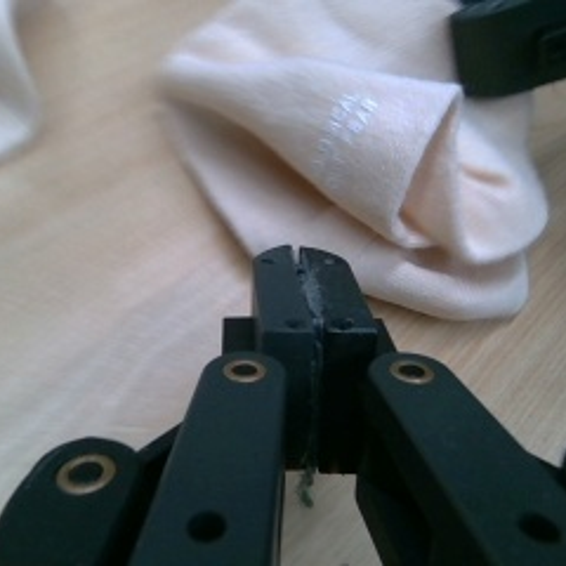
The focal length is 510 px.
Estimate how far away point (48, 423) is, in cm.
10.3
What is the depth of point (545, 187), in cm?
16.7
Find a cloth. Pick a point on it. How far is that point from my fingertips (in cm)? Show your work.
Where the fingertips would meet: at (289, 317), depth ≈ 11.4 cm
Cloth: at (347, 159), depth ≈ 11.6 cm
Forward = object depth − fingertip depth = 11.6 − 11.4 = 0.2 cm
Right of the fingertips ≈ 1.4 cm
Down from the fingertips ≈ -3.6 cm
Total distance = √(forward² + right² + down²) = √(0.2² + 1.4² + (-3.6)²) = 3.9 cm
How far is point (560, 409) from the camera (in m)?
0.127
